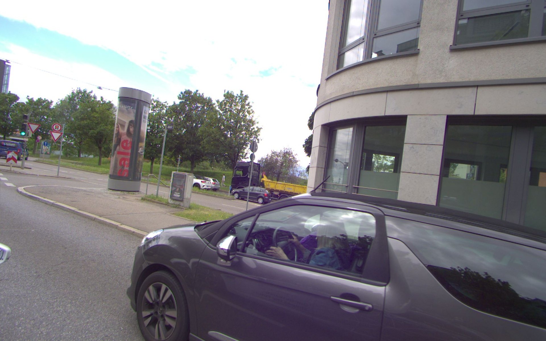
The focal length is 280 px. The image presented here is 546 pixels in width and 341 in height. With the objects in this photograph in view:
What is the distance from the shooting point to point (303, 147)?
41.8 ft

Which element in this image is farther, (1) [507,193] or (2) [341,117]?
(2) [341,117]

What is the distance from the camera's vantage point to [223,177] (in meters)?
44.0

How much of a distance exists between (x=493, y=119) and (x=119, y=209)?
8903 millimetres

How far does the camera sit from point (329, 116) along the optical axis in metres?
6.49

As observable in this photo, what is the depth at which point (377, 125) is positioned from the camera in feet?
18.5

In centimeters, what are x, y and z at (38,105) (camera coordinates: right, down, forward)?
(-4020, -1187, 4788)

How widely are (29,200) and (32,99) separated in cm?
5154

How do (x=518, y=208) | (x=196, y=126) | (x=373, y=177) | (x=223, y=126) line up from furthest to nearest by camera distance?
(x=196, y=126)
(x=223, y=126)
(x=373, y=177)
(x=518, y=208)

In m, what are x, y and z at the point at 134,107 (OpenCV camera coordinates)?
(-6.72, -3.27, 13.49)

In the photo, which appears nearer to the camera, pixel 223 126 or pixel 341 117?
pixel 341 117

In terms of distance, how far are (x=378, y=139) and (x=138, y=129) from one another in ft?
36.1

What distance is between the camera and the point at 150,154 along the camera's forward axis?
38.1 metres

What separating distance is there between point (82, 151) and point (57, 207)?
6139 centimetres

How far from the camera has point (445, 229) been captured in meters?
1.62

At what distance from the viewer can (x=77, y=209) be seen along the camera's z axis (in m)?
7.34

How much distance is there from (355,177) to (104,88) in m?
39.8

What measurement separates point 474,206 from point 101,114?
162ft

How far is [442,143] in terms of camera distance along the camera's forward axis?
4750mm

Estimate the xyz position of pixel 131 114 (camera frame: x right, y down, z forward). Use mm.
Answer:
(-6848, -2920, 13450)

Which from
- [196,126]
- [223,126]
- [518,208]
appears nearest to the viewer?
[518,208]

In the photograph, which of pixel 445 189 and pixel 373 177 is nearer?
pixel 445 189

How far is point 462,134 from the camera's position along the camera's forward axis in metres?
6.71
